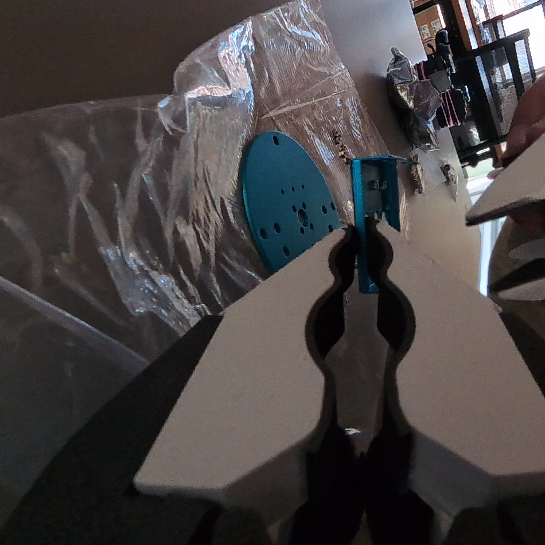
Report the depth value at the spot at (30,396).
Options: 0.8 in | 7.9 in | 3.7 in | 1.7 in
3.7 in
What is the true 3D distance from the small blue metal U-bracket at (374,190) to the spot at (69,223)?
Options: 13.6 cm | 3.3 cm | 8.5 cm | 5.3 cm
8.5 cm
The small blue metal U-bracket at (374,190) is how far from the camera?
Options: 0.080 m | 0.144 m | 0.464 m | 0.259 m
0.144 m
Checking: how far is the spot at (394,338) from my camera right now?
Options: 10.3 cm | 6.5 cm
10.3 cm
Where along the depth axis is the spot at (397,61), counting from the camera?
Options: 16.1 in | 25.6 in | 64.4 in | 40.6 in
16.1 in
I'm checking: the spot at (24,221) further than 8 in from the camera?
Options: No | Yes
No
